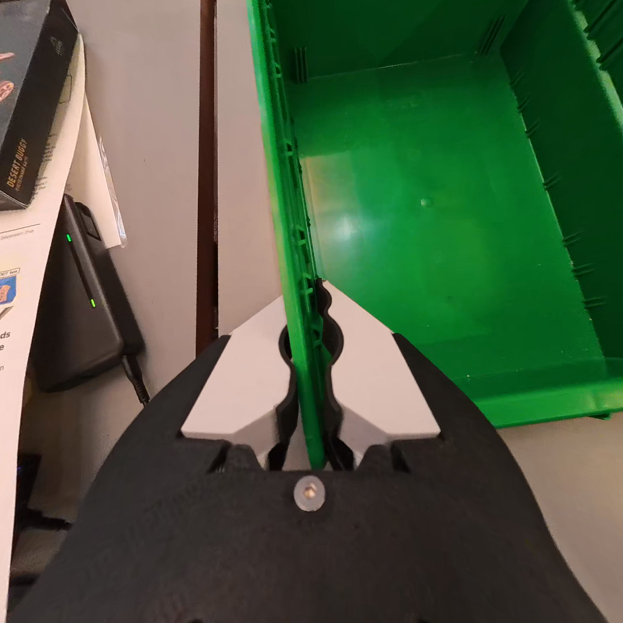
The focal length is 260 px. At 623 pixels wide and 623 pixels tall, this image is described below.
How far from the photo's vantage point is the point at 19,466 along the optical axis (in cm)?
16.4

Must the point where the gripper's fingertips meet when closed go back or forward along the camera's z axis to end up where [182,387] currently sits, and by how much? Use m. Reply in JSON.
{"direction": "back", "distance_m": 0.077}

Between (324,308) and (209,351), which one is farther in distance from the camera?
(324,308)

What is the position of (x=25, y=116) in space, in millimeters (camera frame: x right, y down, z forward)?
(-201, -136, 183)

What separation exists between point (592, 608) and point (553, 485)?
18.0 cm

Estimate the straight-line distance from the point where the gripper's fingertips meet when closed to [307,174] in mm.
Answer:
107

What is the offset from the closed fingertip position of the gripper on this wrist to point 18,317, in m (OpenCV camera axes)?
(-0.172, 0.019, 0.002)

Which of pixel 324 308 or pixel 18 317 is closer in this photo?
pixel 324 308

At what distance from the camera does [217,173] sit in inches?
8.69

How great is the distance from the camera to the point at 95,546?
1.80 inches

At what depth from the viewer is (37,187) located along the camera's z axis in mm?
189

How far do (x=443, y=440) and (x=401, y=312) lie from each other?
0.131 m

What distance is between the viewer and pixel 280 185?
10.3cm

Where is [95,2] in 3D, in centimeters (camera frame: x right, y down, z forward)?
(-20.0, -28.6, 24.1)

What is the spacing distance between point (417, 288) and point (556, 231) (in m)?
0.110

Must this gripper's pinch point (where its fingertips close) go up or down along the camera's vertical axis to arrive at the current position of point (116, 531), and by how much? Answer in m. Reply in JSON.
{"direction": "down", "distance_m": 0.055}

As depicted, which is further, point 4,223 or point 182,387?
point 4,223

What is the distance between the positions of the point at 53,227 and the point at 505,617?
26.0 centimetres

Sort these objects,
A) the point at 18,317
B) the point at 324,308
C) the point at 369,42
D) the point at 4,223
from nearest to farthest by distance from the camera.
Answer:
the point at 324,308, the point at 18,317, the point at 4,223, the point at 369,42

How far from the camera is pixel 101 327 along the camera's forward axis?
6.58 inches

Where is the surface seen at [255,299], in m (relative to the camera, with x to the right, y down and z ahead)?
(-0.041, -0.009, 0.194)

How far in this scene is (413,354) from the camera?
0.283ft

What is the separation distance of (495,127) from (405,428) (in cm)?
25.7

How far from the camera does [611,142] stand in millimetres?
155

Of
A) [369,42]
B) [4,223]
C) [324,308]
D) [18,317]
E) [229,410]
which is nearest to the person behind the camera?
[229,410]

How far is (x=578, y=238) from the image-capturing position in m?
0.179

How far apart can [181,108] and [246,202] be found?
103mm
